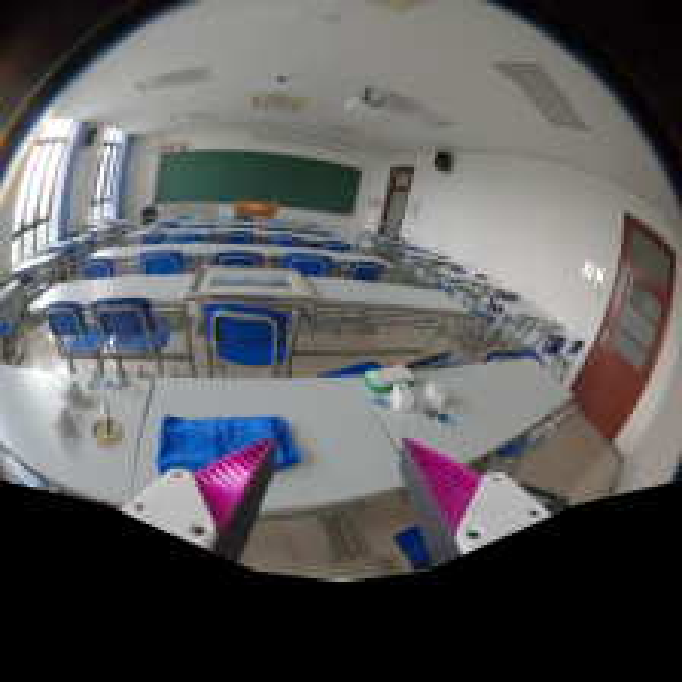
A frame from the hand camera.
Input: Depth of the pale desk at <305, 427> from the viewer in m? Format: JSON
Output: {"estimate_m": 0.61}
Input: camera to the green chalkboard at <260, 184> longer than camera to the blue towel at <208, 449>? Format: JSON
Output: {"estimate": true}
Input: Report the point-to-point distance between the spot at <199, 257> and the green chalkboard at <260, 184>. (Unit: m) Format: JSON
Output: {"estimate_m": 5.23}
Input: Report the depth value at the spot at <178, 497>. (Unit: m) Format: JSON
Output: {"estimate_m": 0.07}
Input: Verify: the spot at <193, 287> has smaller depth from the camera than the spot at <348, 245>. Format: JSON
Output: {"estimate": true}
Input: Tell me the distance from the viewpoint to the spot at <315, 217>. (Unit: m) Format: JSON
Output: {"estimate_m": 6.90}
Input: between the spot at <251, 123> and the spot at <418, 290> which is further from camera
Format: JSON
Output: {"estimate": "spot at <251, 123>"}
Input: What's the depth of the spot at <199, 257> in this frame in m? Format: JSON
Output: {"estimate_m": 1.85}
